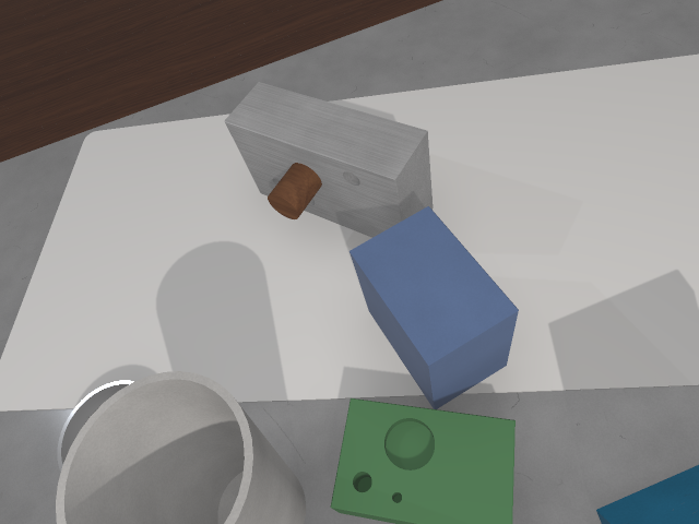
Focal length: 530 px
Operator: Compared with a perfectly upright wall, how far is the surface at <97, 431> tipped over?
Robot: Approximately 6°
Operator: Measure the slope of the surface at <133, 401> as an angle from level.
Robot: Approximately 85°
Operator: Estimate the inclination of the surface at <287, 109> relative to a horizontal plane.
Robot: Approximately 0°
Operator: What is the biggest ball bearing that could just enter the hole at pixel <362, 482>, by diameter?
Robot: Approximately 1 centimeter
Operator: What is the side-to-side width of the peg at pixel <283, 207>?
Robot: Approximately 2 centimeters
